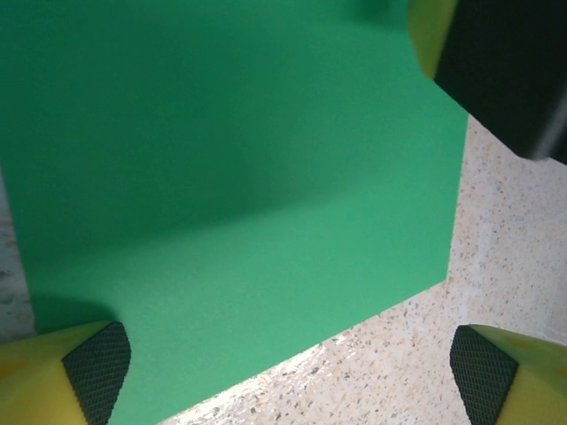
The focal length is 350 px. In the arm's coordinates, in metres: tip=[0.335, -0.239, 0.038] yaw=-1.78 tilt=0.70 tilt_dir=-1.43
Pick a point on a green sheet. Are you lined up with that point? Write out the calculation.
Green sheet: pixel (231, 172)
Spot straight below the gripper: (237, 299)
Offset right in the image ~ 0.000 m
Offset up in the image ~ 0.043 m
Image right, in the arm's axes = (cos(yaw), sin(yaw)) = (cos(-1.78), sin(-1.78)) = (-0.208, -0.978)
Image up, in the arm's axes = (-sin(yaw), cos(yaw)) = (0.978, -0.208)
Move = offset right * image right + offset up * image up = 0.000 * (-0.208, -0.978) + 0.043 * (0.978, -0.208) = (0.042, -0.009) m
Target = tip + move = (0.335, -0.239) + (0.042, -0.009) = (0.377, -0.248) m
Distance to move = sqrt(0.042**2 + (-0.009)**2) = 0.043 m
Lined up (within 0.02 m)? 0.043 >= 0.02, so no
